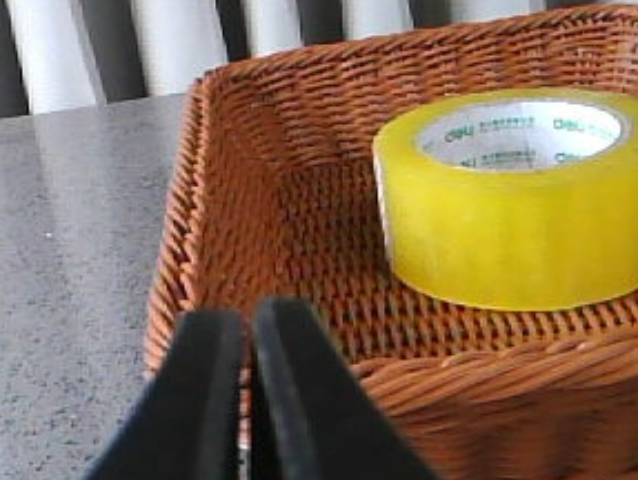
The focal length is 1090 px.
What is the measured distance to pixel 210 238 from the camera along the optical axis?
1.206ft

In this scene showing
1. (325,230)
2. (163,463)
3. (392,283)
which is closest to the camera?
(163,463)

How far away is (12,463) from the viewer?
37.8 centimetres

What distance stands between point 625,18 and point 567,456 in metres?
0.323

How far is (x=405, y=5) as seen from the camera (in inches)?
30.83

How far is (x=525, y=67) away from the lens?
1.847 feet

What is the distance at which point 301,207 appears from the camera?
51.9 cm

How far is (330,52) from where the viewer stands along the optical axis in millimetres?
560

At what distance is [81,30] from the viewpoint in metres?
0.764

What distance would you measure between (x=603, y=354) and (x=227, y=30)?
1.868 feet

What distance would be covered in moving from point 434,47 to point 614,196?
0.657 feet

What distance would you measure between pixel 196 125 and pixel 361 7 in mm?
333

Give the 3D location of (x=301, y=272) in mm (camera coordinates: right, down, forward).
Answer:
(-7, 13, 459)

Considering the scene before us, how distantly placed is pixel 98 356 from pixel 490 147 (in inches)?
7.13

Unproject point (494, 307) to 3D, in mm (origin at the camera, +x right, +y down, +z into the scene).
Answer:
(63, 24, 403)

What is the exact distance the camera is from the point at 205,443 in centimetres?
8.6

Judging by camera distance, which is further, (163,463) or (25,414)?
(25,414)

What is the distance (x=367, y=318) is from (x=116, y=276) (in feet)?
0.461

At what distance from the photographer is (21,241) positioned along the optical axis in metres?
0.557

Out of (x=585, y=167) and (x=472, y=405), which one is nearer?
(x=472, y=405)

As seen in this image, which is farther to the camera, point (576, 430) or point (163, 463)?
point (576, 430)

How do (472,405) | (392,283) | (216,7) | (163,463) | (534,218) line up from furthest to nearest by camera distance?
1. (216,7)
2. (392,283)
3. (534,218)
4. (472,405)
5. (163,463)

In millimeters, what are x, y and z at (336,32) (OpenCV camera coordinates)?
(14, -156, 809)
